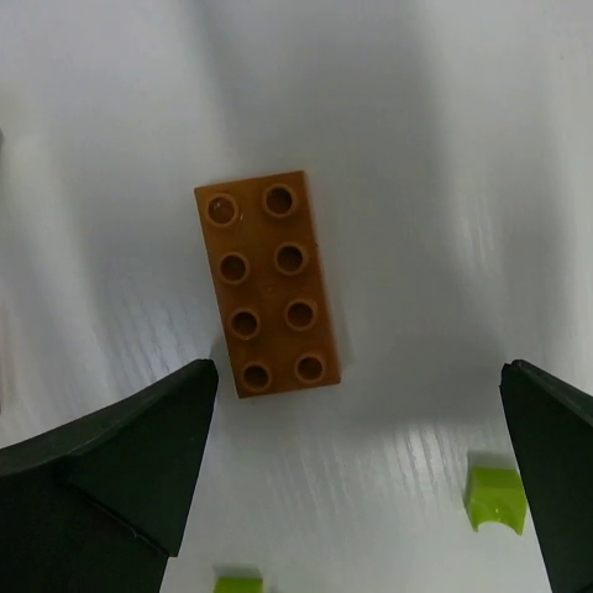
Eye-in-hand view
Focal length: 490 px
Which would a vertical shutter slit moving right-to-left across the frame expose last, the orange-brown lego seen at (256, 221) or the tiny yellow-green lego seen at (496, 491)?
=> the orange-brown lego
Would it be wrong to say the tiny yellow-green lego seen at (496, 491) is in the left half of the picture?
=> yes
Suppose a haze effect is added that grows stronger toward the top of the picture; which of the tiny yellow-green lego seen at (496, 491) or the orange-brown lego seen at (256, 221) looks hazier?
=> the orange-brown lego
